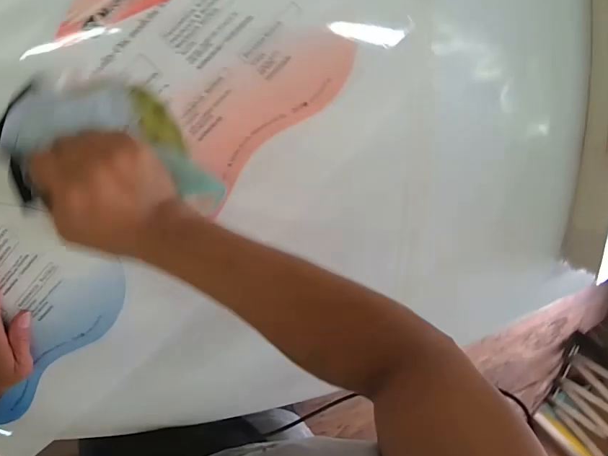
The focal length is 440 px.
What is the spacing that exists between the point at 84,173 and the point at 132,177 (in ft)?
0.119

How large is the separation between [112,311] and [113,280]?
0.106 ft

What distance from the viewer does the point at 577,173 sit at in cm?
58.7

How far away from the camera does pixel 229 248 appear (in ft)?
1.058

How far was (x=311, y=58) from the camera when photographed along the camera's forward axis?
373 millimetres

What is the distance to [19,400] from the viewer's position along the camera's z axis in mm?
391

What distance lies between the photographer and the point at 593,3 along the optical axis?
48.1cm

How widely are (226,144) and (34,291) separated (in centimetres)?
22.8

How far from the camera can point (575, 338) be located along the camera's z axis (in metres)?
2.441

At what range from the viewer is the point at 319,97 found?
39.3cm

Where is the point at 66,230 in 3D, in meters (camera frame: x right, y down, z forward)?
(-0.178, 0.005, 0.299)

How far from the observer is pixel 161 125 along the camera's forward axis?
343 mm

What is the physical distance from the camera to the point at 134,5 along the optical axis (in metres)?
0.298

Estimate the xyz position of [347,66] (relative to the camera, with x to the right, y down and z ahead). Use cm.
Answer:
(4.3, -14.8, 39.1)

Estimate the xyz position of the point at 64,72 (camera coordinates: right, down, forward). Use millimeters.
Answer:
(-185, -120, 292)
